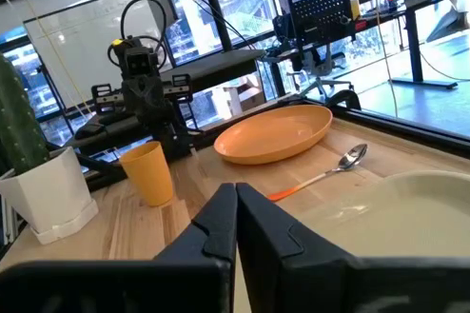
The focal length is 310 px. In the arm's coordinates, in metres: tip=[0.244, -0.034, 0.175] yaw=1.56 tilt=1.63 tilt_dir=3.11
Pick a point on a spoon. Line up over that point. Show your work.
Spoon: at (351, 159)
Spot straight below the gripper: below the image
Error right in the image ≈ 0.166 m
Error up in the image ≈ 0.354 m
Image right, in the arm's axes = (cos(yaw), sin(yaw)) = (cos(1.56), sin(1.56)) = (0.011, 1.000)
Image up, in the arm's axes = (-sin(yaw), cos(yaw)) = (-1.000, 0.011)
Move = error right * image right + error up * image up = 0.166 * (0.011, 1.000) + 0.354 * (-1.000, 0.011) = (-0.352, 0.170) m
New position = tip + move = (0.244, -0.034) + (-0.352, 0.170) = (-0.108, 0.136) m
Distance to move = sqrt((-0.352)^2 + 0.170^2) = 0.391 m
Lined up before moving (within 0.02 m)? 0.391 >= 0.02, so no
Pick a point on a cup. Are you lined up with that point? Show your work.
Cup: at (142, 161)
Spot straight below the gripper: below the image
Error right in the image ≈ -0.161 m
Error up in the image ≈ 0.395 m
Image right, in the arm's axes = (cos(yaw), sin(yaw)) = (cos(1.56), sin(1.56)) = (0.011, 1.000)
Image up, in the arm's axes = (-sin(yaw), cos(yaw)) = (-1.000, 0.011)
Move = error right * image right + error up * image up = -0.161 * (0.011, 1.000) + 0.395 * (-1.000, 0.011) = (-0.397, -0.157) m
New position = tip + move = (0.244, -0.034) + (-0.397, -0.157) = (-0.153, -0.191) m
Distance to move = sqrt((-0.397)^2 + (-0.157)^2) = 0.427 m
Lined up (within 0.02 m)? 0.427 >= 0.02, so no
